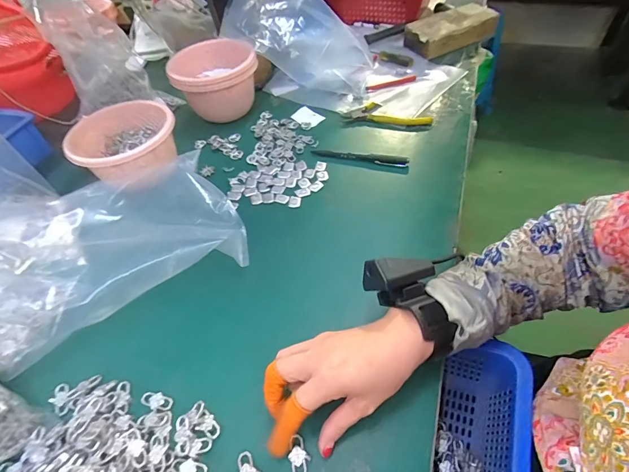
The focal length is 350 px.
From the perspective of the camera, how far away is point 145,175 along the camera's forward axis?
506 millimetres

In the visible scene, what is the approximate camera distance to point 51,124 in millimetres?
675

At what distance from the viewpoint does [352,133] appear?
598mm

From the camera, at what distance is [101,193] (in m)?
0.485

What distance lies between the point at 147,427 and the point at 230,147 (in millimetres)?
431

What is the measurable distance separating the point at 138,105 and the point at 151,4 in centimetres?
47.4

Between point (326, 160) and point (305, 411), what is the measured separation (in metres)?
0.382

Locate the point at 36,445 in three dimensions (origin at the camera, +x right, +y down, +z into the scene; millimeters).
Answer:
(-245, 185, 309)

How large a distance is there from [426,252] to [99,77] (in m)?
0.573

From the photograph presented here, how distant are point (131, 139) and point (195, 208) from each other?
0.200 m

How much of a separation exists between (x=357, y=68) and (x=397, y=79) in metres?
0.103

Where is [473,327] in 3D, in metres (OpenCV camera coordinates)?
(0.137, 0.079, 0.301)

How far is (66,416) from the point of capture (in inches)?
13.24

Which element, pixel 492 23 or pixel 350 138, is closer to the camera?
pixel 350 138

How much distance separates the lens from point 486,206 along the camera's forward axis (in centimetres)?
162.2

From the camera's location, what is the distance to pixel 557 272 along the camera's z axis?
0.326 m

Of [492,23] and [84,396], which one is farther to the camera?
[492,23]

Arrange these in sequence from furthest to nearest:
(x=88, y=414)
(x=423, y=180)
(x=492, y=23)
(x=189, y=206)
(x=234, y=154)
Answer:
(x=492, y=23), (x=234, y=154), (x=423, y=180), (x=189, y=206), (x=88, y=414)

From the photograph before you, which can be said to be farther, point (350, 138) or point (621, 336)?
point (350, 138)

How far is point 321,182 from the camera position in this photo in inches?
20.68

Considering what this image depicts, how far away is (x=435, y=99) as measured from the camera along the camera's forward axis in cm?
63.8

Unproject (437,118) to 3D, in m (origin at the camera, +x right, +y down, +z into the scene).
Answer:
(0.213, -0.202, 0.603)

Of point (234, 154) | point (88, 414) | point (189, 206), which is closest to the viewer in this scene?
point (88, 414)
